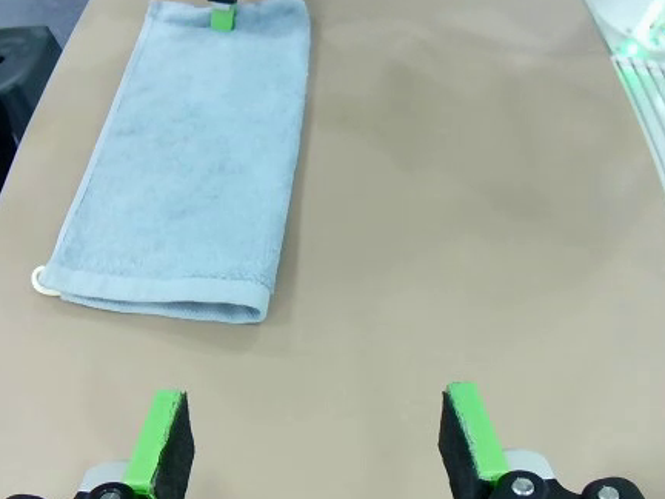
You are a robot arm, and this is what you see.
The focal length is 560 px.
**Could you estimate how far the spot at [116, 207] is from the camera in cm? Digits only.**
42.5

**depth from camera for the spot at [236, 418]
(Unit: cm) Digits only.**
34.6

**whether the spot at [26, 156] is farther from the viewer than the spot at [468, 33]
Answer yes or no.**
No

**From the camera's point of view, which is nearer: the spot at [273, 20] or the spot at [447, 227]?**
spot at [447, 227]

